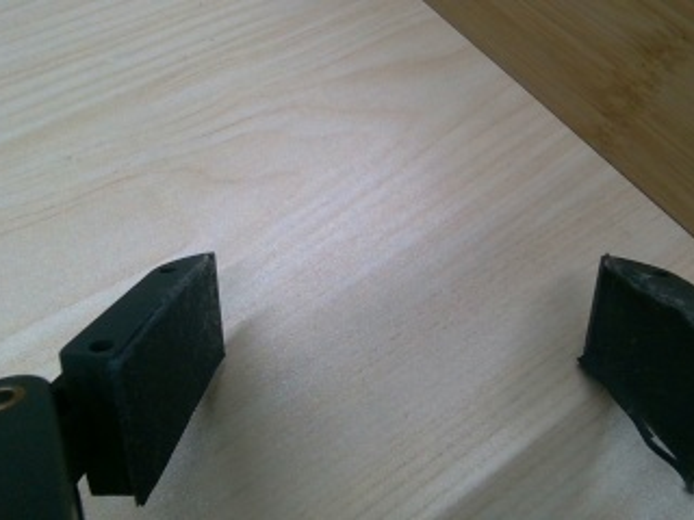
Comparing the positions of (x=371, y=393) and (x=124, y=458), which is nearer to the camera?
(x=124, y=458)

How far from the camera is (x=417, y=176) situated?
123 mm

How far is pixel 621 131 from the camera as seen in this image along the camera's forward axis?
11.5 centimetres

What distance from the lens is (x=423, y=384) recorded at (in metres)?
0.098

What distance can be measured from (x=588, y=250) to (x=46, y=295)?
0.421ft

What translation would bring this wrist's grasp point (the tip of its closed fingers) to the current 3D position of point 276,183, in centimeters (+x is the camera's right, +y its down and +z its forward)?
(-3.2, -2.8, 1.1)

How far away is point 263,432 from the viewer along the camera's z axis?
0.311ft

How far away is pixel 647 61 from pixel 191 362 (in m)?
0.113

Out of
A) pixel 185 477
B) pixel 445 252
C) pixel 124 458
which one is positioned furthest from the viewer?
pixel 445 252

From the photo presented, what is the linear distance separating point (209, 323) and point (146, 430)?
0.023 meters

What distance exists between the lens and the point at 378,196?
0.397ft

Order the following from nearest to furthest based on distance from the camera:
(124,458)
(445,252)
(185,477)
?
(124,458) → (185,477) → (445,252)

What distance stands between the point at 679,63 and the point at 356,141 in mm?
76

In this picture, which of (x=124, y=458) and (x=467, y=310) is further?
(x=467, y=310)

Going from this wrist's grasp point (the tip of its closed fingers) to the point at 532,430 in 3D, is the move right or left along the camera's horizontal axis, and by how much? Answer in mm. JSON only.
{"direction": "right", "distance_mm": 23}

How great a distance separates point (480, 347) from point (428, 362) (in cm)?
1.2

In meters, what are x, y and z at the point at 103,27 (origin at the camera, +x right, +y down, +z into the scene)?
(-0.080, -0.077, 0.157)

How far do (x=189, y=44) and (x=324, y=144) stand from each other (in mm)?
61

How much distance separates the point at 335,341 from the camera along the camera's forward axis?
4.07 inches

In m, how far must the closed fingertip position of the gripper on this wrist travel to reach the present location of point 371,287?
0.009

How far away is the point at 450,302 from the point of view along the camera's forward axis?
10.6 centimetres

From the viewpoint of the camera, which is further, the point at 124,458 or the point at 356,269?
the point at 356,269

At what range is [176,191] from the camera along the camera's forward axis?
124 millimetres

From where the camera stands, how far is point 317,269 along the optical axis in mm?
112

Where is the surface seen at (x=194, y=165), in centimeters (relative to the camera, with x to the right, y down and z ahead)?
(-4.1, -2.5, 12.8)

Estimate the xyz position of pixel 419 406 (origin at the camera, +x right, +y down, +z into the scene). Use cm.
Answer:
(1.5, 3.0, 9.6)

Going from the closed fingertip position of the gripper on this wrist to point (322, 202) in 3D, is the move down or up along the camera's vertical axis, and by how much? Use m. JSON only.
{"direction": "up", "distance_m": 0.022}
